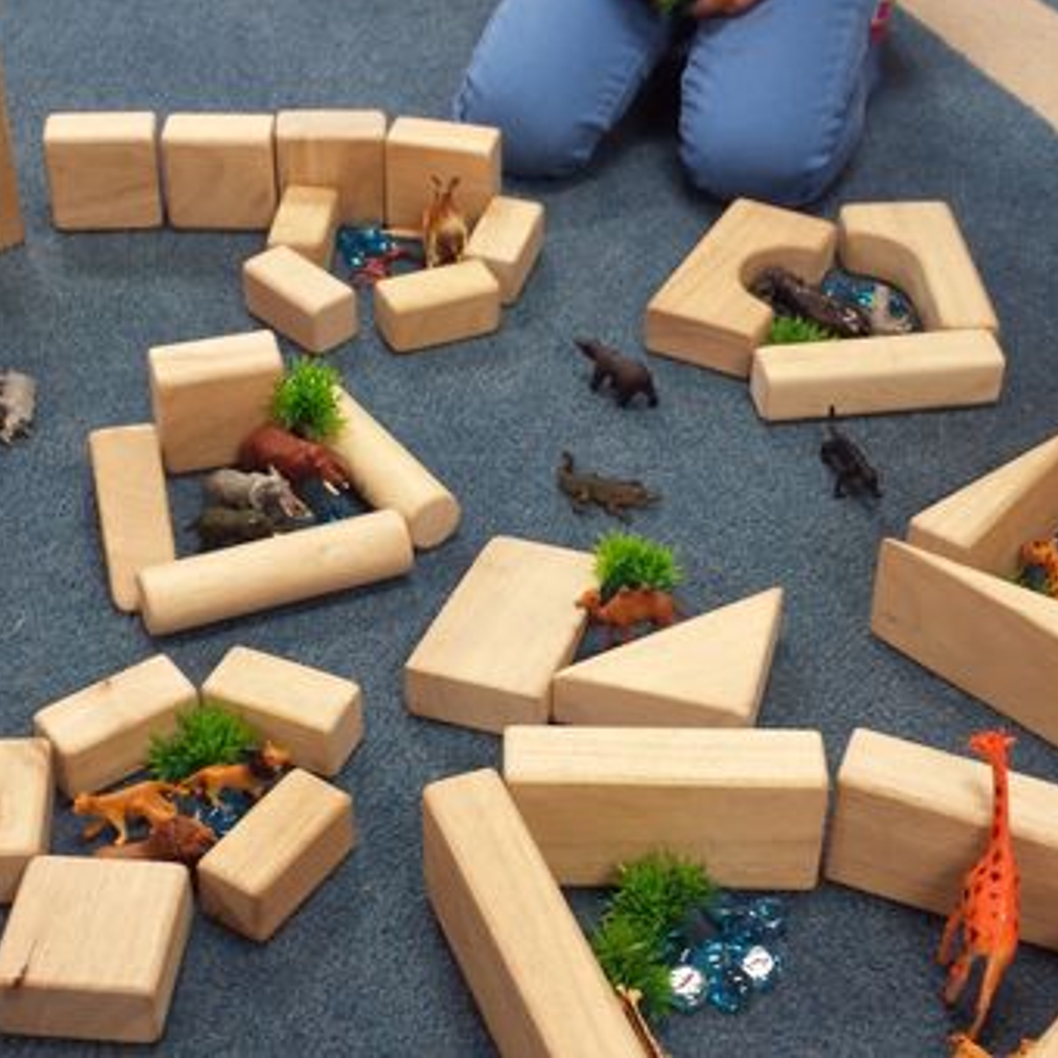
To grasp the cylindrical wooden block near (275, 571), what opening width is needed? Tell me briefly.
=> Approximately 0.03 m.
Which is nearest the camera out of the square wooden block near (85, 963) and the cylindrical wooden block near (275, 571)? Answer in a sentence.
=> Pretty sure it's the square wooden block.
